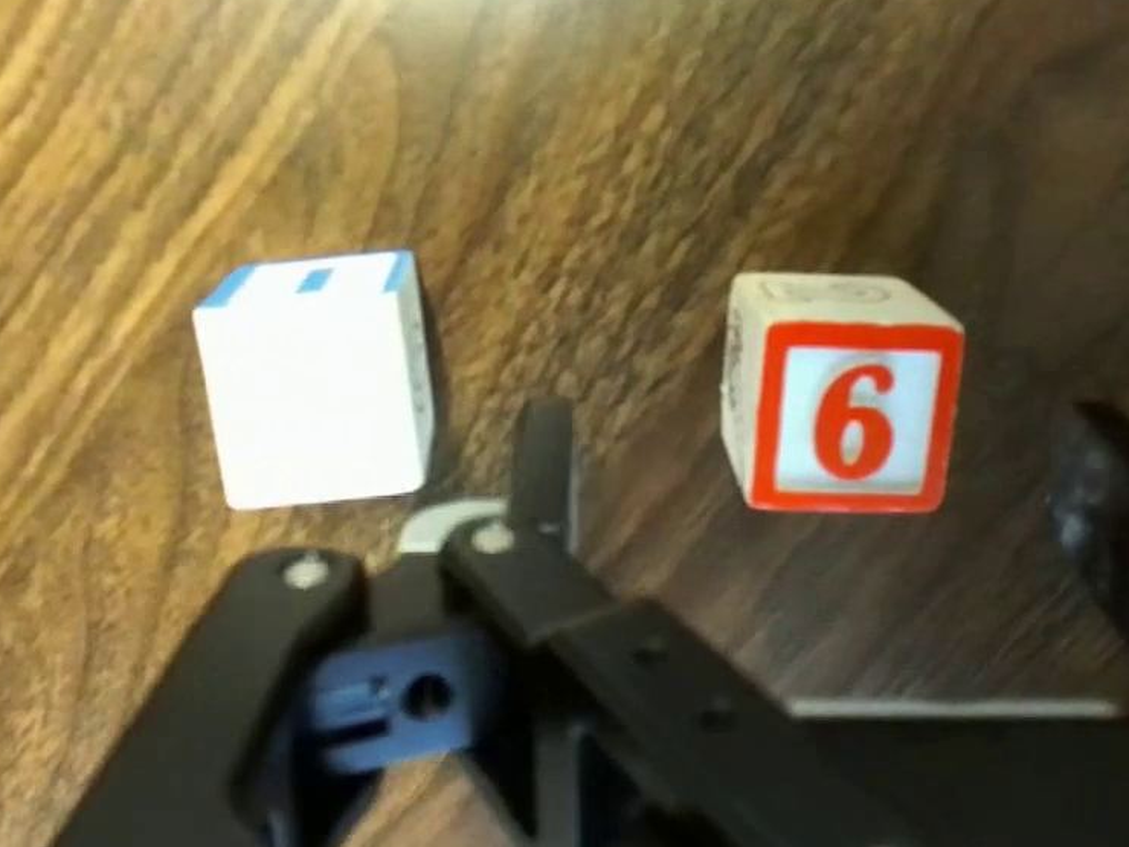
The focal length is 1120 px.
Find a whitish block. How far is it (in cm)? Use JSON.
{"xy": [321, 388], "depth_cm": 16.0}
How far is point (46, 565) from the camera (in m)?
0.199
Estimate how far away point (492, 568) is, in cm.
11.5
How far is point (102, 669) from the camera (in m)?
0.205
